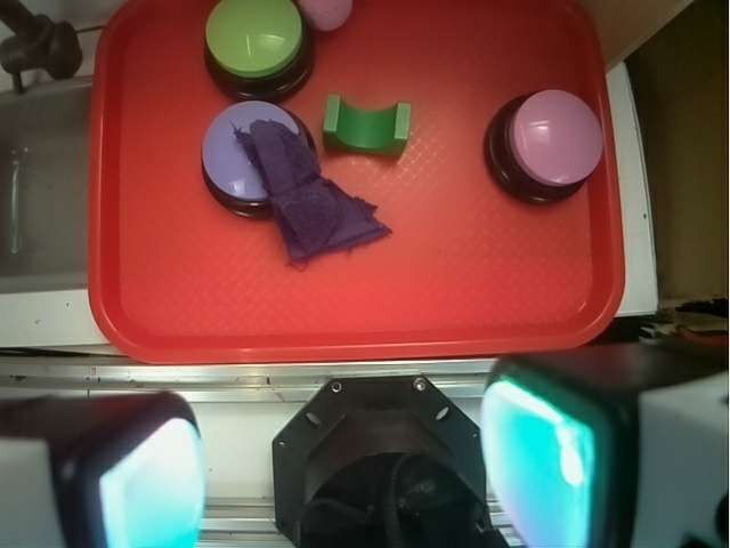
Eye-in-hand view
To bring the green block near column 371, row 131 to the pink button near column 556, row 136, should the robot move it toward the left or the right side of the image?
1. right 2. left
1

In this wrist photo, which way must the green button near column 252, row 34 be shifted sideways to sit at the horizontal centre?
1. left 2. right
2

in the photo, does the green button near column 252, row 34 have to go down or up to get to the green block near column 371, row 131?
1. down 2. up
1

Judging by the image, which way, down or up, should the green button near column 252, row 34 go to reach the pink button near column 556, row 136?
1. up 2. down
2

